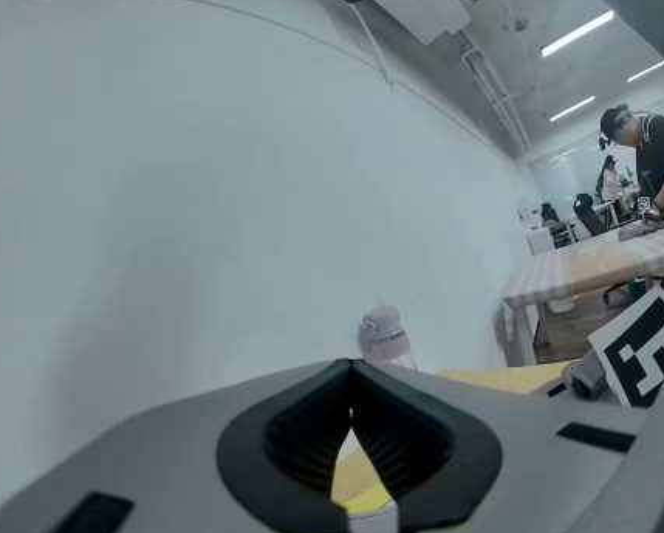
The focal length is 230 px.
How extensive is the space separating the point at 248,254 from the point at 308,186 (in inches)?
9.57

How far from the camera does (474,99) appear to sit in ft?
9.458

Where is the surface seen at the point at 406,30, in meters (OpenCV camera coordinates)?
(0.725, -2.410, 1.624)

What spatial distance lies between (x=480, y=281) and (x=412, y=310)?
632 mm

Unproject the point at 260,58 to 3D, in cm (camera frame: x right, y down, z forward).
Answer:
(-24.6, -66.9, 57.8)

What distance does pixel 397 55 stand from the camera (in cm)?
145.8

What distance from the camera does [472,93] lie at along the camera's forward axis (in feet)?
9.057

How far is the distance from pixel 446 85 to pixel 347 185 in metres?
2.747

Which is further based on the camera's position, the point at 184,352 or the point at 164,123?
the point at 164,123

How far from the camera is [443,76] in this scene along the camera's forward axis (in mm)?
2257

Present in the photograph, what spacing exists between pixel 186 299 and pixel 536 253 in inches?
139.26

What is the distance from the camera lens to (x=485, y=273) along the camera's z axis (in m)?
1.117

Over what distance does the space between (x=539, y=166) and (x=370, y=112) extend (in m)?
6.114

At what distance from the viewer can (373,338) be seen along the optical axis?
1.729 ft

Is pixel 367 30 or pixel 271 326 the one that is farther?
pixel 367 30

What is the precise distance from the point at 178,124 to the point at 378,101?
0.906 metres

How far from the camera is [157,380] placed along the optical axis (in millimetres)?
307

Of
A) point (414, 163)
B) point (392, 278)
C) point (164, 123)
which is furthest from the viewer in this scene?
point (414, 163)

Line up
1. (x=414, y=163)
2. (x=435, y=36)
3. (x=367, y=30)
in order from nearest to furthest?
1. (x=414, y=163)
2. (x=367, y=30)
3. (x=435, y=36)

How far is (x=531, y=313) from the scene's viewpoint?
5.513 feet

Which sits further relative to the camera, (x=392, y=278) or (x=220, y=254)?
(x=392, y=278)

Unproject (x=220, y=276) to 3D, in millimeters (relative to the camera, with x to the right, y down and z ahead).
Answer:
(-202, 20, 406)

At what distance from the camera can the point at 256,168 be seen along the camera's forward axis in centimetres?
49.6
